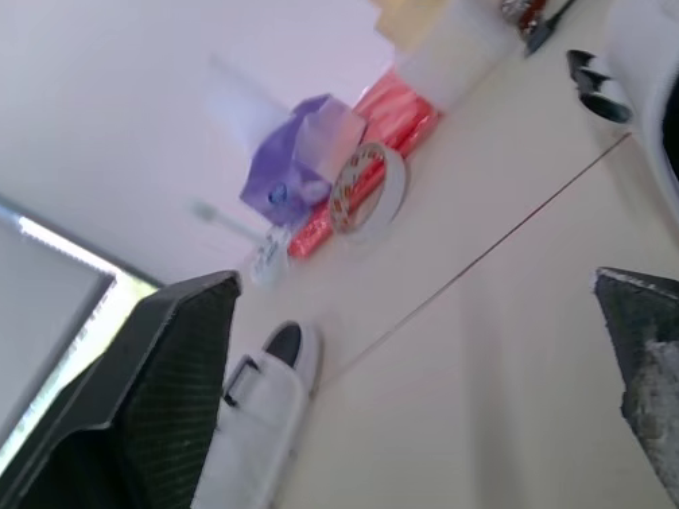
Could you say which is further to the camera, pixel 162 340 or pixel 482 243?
pixel 482 243

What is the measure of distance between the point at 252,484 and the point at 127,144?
0.71 meters

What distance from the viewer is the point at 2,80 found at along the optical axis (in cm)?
83.0

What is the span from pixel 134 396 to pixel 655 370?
0.240 ft

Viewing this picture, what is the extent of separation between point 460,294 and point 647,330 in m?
0.19

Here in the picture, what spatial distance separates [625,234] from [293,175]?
0.36 m

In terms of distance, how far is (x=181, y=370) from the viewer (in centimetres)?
7.3

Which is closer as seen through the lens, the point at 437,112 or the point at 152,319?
the point at 152,319

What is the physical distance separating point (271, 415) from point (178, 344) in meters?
0.28

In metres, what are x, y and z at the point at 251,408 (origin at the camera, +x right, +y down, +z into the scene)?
(-0.056, 0.098, 0.340)

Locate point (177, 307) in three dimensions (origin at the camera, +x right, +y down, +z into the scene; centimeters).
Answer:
(-2.3, 0.7, 7.5)

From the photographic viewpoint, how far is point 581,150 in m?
0.24

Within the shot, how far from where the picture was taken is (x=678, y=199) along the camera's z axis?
14.5 cm

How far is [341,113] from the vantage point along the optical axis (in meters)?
0.52

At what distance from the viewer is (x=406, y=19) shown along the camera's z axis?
0.41 metres

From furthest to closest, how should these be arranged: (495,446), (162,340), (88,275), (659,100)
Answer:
(88,275), (495,446), (659,100), (162,340)

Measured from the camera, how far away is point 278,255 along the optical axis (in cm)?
63.4

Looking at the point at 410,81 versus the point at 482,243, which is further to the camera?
the point at 410,81

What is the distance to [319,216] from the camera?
0.52m

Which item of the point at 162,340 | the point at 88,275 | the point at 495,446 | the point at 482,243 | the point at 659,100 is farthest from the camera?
the point at 88,275

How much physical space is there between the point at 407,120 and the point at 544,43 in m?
0.13

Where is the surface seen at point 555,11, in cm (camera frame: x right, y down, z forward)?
(15.0, -16.9, 35.1)

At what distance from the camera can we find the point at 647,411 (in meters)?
0.08
